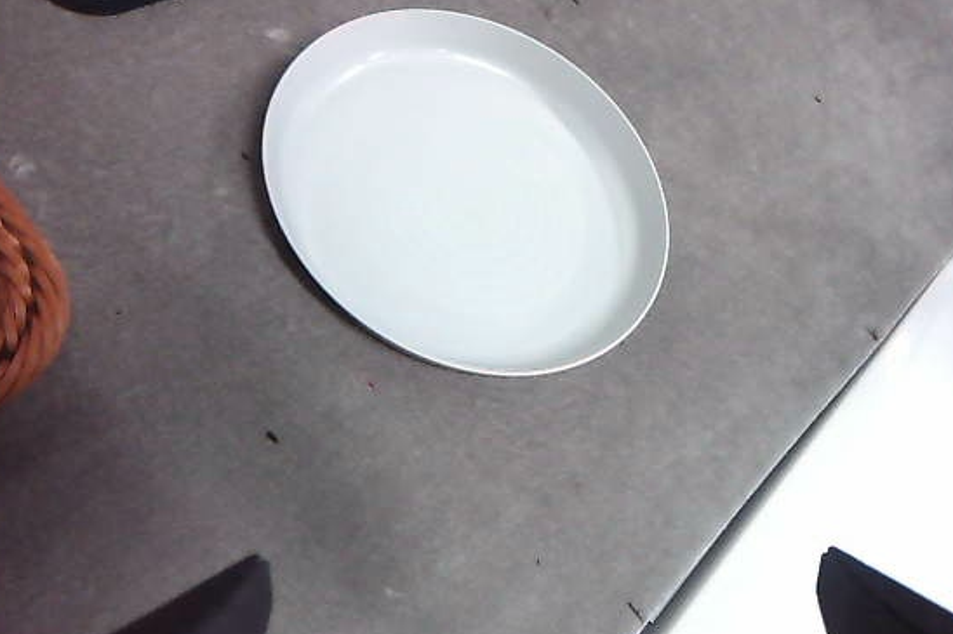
From the wrist cam's viewpoint, getting the tool on the wicker basket located at (21,282) means going up.
The lateral correction needed for the wicker basket located at (21,282) is to the left.
Depth-wise, along the approach, the wicker basket located at (21,282) lies in front of the fingers by 109mm.
